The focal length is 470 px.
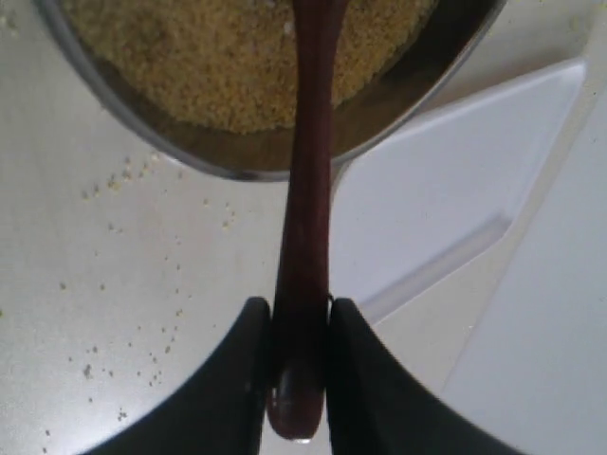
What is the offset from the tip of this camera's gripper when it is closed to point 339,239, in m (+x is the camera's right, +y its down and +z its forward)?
(0.024, -0.013, 0.166)

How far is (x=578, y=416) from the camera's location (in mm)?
562

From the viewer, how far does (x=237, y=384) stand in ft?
0.254

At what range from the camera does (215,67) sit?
0.114 m

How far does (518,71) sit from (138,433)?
0.327 m

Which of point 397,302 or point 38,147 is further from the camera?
point 397,302

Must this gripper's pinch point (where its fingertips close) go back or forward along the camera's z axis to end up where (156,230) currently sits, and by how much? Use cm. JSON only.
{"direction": "forward", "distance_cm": 7.2}

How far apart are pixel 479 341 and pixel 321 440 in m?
0.292

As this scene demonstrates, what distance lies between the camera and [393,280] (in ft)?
1.243

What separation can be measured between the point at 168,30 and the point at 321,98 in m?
0.038

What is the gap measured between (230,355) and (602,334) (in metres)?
0.556

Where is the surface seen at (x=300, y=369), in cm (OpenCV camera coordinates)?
(0.0, 3.5, 10.2)

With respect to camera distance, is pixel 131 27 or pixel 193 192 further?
pixel 193 192

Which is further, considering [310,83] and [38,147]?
[38,147]

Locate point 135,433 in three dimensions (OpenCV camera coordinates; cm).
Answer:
(-2.2, 3.0, 6.3)

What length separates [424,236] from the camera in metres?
0.369

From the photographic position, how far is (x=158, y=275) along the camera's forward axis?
20.8 cm

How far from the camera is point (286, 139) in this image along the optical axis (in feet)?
0.444

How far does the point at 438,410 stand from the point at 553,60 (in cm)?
34.2

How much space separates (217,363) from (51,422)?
0.589ft

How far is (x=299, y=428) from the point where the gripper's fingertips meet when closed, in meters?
0.024

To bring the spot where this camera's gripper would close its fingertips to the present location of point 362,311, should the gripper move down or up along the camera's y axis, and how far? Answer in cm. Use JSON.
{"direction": "down", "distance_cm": 5.0}

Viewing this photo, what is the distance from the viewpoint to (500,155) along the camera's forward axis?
373 mm

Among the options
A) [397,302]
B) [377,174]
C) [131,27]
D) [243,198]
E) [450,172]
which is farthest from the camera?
[397,302]

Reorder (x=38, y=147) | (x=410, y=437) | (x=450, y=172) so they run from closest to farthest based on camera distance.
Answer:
(x=410, y=437) < (x=38, y=147) < (x=450, y=172)

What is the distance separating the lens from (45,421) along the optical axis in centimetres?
21.3

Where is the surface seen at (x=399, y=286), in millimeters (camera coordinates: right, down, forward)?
(82, 66, 392)
